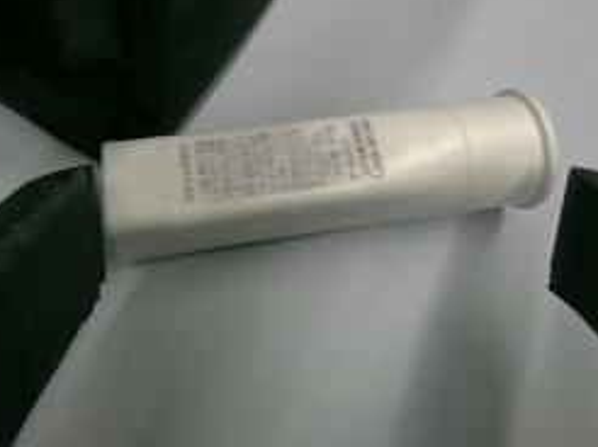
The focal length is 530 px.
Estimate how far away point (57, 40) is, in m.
0.084
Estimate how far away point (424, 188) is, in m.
0.104
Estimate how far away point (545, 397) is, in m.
0.107
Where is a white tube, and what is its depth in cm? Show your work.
Position in the image: (319, 178)
Opposite edges: (320, 119), (334, 228)
Size in the image = √((334 − 320)² + (228 − 119)²) = 110 px
Physical size ≈ 2.2 cm
Distance from the camera = focal length × physical size ÷ size in the image = 530 × 2.2 ÷ 110 = 10.6 cm
